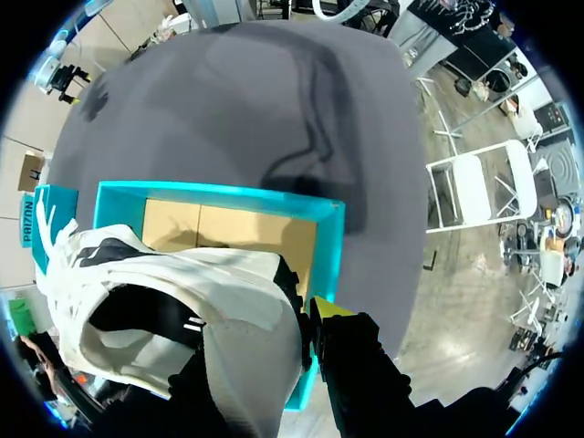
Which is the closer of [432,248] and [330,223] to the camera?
[330,223]

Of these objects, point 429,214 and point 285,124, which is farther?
point 429,214

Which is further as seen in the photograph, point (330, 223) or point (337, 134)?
point (337, 134)

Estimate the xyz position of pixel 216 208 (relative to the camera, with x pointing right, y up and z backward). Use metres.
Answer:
(-0.131, 0.027, -0.326)

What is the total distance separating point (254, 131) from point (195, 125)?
0.451ft

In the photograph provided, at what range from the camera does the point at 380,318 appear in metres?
0.326

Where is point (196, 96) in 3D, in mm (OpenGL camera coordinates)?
(-222, 302, -344)

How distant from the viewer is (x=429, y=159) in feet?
3.777

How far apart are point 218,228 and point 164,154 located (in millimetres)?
218

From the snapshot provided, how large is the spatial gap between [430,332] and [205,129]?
1.873m

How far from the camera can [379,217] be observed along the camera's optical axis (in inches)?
13.17

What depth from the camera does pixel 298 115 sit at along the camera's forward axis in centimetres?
34.2

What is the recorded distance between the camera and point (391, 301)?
0.328 m

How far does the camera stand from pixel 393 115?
1.132 feet

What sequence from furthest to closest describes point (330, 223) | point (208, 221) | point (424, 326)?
point (424, 326) → point (208, 221) → point (330, 223)

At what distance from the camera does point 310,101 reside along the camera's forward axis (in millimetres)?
343

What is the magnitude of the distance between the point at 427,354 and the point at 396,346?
1.503 m

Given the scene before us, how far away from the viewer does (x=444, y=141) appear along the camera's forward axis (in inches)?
45.46

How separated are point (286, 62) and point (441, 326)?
1.948 metres

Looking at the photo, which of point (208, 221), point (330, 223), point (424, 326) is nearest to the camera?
point (330, 223)

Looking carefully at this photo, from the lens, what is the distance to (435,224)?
109.8cm

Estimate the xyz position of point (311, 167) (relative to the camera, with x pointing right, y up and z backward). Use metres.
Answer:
(0.038, 0.101, -0.337)

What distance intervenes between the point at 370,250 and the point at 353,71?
0.427m
